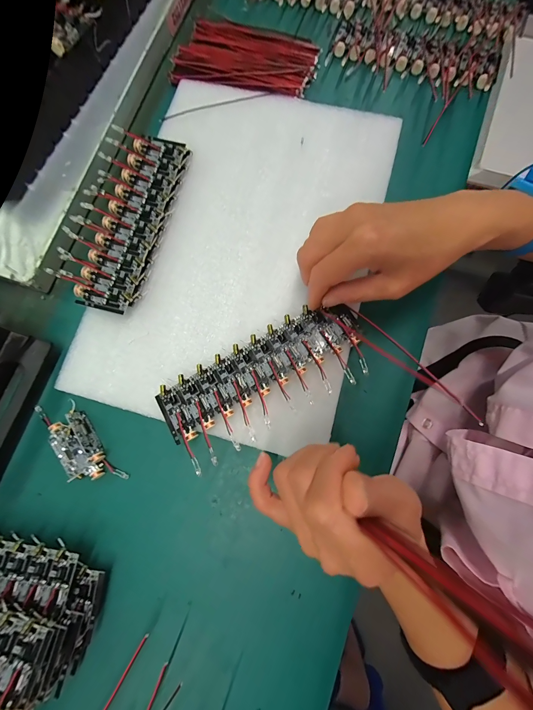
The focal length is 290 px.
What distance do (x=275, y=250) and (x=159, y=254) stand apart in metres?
0.099

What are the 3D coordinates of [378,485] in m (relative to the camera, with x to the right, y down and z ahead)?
(0.055, 0.064, 0.144)

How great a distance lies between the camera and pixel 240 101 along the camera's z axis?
28.1 cm

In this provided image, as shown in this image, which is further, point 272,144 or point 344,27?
point 344,27

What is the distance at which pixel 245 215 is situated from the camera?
0.256 metres

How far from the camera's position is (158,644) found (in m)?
0.204

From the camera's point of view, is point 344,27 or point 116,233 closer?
point 116,233

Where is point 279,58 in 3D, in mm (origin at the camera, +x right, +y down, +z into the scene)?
(13, -297, 294)

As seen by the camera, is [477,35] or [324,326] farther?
[477,35]

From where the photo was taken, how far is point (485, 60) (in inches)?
11.26

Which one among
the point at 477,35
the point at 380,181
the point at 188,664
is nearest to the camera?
the point at 188,664

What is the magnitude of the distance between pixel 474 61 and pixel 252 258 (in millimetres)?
298

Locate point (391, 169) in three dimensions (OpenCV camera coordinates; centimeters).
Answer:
(11.0, -16.4, 25.9)

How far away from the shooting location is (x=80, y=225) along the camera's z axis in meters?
0.243

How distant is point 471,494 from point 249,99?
38.8cm

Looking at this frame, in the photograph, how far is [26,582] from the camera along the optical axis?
0.643ft

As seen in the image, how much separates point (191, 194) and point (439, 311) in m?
0.390

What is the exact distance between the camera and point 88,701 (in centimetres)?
19.6

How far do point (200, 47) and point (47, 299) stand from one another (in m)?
0.296

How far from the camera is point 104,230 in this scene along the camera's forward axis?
0.806 ft

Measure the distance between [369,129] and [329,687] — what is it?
17.46 inches

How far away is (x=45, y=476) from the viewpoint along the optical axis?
23.6 centimetres

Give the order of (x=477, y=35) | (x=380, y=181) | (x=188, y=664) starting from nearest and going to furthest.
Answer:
(x=188, y=664)
(x=380, y=181)
(x=477, y=35)
